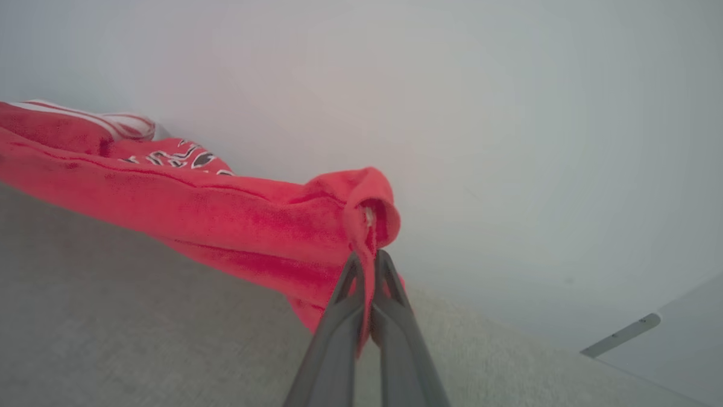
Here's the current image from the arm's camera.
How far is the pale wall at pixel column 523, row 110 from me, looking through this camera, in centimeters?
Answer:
24.1
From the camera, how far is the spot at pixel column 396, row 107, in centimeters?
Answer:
27.1
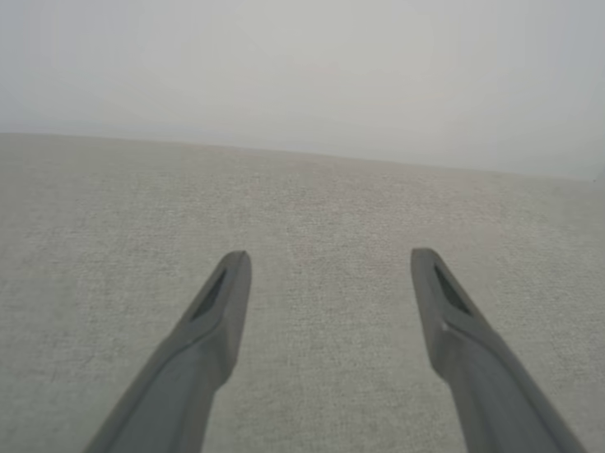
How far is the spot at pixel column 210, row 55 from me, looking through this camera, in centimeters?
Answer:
47.1
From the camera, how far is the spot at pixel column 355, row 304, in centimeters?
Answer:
25.0
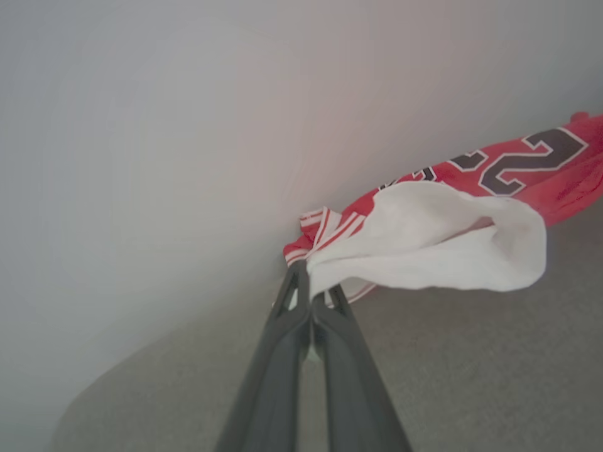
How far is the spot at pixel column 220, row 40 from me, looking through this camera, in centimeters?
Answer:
23.8
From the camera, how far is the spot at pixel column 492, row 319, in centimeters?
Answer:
22.9
